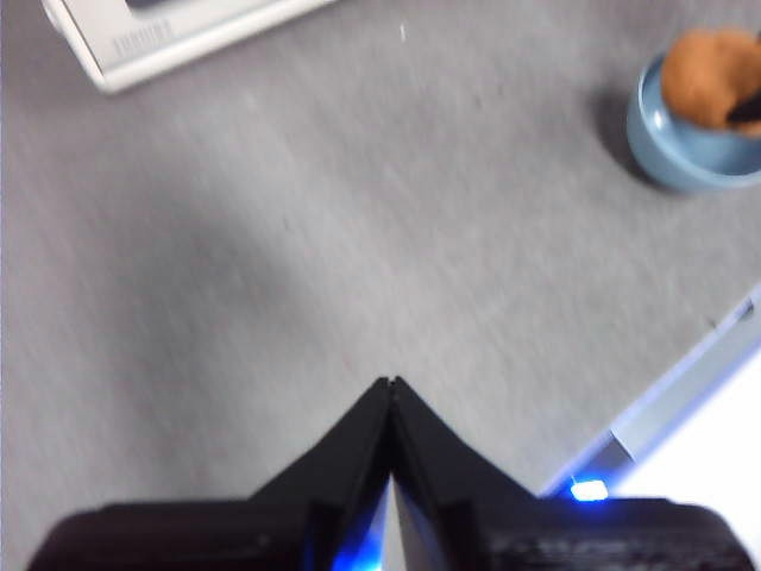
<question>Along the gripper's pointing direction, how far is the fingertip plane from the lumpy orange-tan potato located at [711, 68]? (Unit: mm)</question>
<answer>323 mm</answer>
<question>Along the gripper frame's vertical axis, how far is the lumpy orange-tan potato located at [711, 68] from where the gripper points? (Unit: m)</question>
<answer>0.08 m up</answer>
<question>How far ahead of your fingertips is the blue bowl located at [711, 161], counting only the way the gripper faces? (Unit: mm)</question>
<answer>348 mm</answer>
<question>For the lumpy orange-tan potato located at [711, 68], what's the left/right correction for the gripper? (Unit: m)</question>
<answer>0.24 m to the right</answer>
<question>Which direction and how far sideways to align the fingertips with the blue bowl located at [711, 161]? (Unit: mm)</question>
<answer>263 mm to the right</answer>
